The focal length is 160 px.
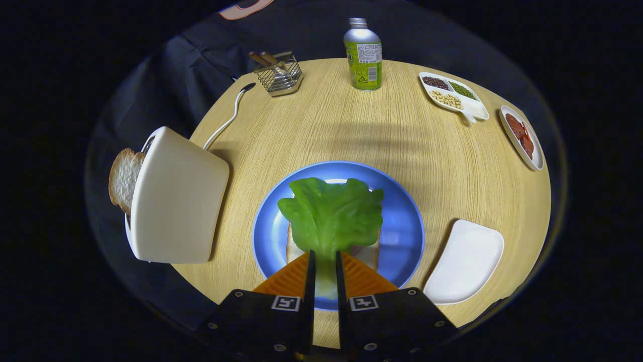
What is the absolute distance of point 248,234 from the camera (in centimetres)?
22.8

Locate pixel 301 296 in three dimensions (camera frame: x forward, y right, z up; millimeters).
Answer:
(75, -14, -72)

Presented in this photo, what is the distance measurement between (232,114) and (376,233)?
453mm

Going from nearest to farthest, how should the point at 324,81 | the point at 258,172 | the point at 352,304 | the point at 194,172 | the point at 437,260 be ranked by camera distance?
the point at 352,304
the point at 437,260
the point at 194,172
the point at 258,172
the point at 324,81

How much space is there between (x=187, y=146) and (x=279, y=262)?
0.228m

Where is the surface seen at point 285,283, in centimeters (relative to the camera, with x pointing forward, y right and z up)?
(8.9, -2.7, -7.2)

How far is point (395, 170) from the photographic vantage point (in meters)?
0.214

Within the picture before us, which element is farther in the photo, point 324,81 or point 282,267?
point 324,81

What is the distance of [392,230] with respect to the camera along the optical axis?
0.178 m

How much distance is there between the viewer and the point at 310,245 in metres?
0.152

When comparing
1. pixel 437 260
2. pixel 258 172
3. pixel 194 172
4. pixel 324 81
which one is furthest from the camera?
pixel 324 81

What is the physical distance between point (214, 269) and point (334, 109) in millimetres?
413

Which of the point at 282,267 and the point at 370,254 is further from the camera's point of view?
the point at 282,267

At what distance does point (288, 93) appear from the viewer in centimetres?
30.8

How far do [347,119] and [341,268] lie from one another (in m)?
0.255

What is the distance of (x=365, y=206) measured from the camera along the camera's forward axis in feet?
0.547

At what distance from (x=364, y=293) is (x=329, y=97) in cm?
35.2

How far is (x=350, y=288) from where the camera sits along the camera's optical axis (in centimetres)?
8.3

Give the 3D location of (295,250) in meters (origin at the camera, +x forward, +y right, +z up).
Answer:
(0.179, -0.036, -0.084)

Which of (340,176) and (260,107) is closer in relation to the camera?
(340,176)

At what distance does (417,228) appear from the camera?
156 mm

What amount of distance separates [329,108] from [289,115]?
0.081 meters

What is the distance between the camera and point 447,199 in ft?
0.602
